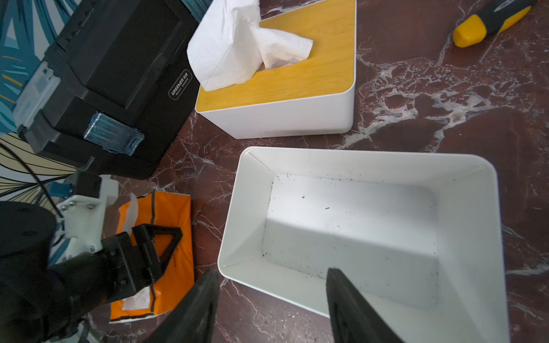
<question>In this gripper-camera shot, is the white box at pixel (393, 217) positioned more than 140 mm from the fingertips, measured point to point?</question>
<answer>yes</answer>
<question>Which lateral side of the fingertips, as seen in the photo, is the tissue box at pixel (296, 99) on?</question>
<answer>right</answer>
<question>which way vertically in the image should the gripper go to back away from the tissue box at pixel (296, 99), down or up?</question>
<answer>down</answer>
